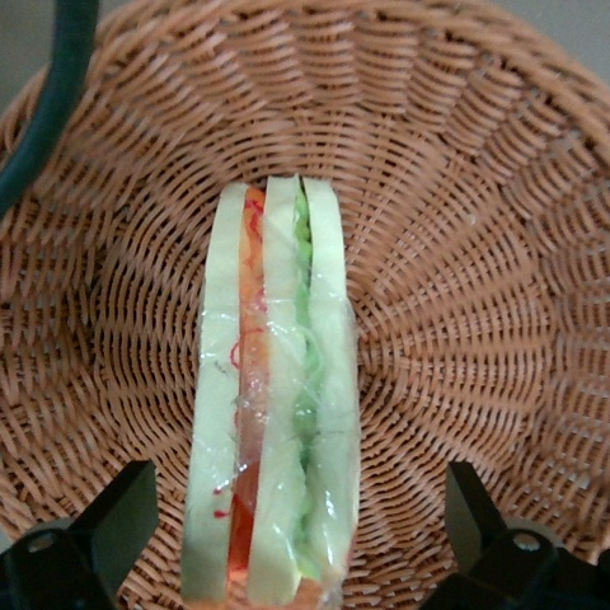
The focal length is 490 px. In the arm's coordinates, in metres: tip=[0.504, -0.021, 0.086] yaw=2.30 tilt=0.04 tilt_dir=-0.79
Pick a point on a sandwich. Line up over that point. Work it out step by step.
Sandwich: pixel (272, 413)
Going straight down, the gripper lands at: (304, 469)
Error right in the picture ≈ -0.007 m
Error up in the picture ≈ 0.027 m
Picture right, in the arm's axes = (cos(yaw), sin(yaw)) = (cos(2.30), sin(2.30)) = (-0.666, 0.746)
Picture up, in the arm's axes = (-sin(yaw), cos(yaw)) = (-0.746, -0.666)
Move = error right × picture right + error up × picture up = -0.007 × (-0.666, 0.746) + 0.027 × (-0.746, -0.666) = (-0.015, -0.023) m
New position = tip + move = (0.504, -0.021) + (-0.015, -0.023) = (0.489, -0.044) m
Distance to move = √((-0.015)² + (-0.023)²) = 0.027 m
Already lined up (within 0.02 m)? 0.027 ≥ 0.02, so no
